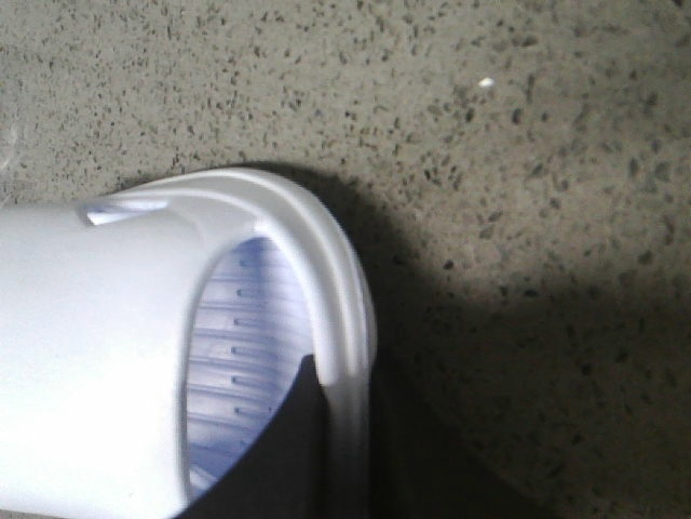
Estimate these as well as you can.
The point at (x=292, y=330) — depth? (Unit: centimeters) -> 13.9
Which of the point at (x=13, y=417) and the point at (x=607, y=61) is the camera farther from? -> point at (x=13, y=417)
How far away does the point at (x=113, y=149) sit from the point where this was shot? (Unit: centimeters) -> 20.3
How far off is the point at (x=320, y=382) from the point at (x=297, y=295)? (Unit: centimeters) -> 4.2
